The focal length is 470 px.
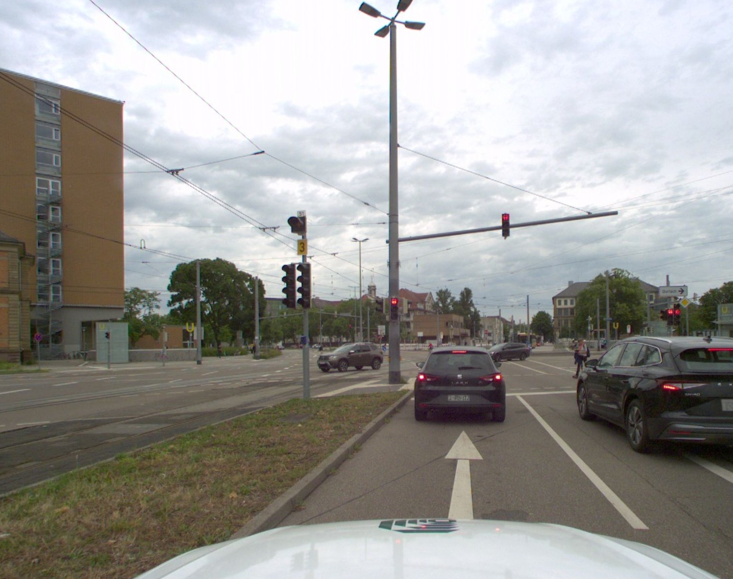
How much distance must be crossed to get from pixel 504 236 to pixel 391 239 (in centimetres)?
413

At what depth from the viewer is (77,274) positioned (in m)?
72.0

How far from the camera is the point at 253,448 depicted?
6.41 m

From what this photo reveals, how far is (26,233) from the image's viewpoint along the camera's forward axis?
69501 mm

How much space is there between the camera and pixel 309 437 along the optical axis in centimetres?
689

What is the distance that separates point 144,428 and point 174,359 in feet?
168

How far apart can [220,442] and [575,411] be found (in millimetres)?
7234

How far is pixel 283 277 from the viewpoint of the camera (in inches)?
469

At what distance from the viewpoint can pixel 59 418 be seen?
11053 mm

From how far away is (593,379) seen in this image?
7.96m

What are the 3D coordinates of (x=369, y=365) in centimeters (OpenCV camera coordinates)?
(32, 472, 2967)

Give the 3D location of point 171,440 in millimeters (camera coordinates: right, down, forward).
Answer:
(-2857, 2229, 7184)

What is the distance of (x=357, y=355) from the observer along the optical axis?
28.2 metres

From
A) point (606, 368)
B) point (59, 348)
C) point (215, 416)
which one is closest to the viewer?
point (606, 368)

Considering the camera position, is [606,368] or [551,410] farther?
[551,410]

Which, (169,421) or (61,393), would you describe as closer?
(169,421)

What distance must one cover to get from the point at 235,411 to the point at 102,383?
1404 cm

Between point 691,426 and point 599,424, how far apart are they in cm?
304

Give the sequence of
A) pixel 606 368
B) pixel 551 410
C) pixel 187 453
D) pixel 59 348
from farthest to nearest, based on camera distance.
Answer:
pixel 59 348, pixel 551 410, pixel 606 368, pixel 187 453

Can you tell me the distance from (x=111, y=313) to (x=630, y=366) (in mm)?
78919

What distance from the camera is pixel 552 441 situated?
6.72 metres

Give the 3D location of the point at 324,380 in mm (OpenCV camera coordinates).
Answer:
(-1706, 3962, 20713)

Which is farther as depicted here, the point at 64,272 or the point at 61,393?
the point at 64,272
